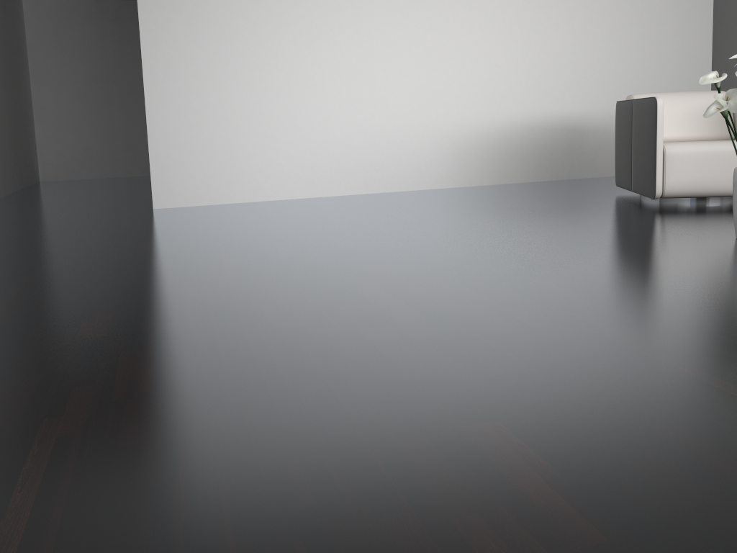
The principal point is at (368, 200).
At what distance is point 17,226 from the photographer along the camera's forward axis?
13.2ft

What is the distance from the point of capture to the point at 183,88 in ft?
15.3

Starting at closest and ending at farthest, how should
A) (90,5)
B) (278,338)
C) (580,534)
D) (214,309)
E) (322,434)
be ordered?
(580,534), (322,434), (278,338), (214,309), (90,5)

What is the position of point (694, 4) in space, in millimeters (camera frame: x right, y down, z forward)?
(3082, -1851, 5997)

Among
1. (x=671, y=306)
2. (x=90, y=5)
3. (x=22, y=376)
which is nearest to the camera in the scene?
(x=22, y=376)

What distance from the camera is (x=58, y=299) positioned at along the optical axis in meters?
2.17

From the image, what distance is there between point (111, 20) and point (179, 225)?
5401 millimetres

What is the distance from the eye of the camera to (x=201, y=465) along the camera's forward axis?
106 cm

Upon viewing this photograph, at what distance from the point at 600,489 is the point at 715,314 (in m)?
1.02

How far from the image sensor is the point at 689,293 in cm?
196

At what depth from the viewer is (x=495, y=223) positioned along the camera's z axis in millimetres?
3433

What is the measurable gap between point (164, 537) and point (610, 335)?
1.16m

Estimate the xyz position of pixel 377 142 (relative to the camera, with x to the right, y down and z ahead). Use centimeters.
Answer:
(7, -47, 516)

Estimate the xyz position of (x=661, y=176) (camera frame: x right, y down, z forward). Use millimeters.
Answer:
(1737, -144, 3752)

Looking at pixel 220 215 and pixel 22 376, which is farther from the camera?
pixel 220 215

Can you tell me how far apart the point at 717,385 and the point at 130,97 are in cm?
813

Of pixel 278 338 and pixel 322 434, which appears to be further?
pixel 278 338

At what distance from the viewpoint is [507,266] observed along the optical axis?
241cm

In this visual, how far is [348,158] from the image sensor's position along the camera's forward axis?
5096 mm

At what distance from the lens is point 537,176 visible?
566cm

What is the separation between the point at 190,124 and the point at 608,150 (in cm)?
373

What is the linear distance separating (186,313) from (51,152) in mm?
7065
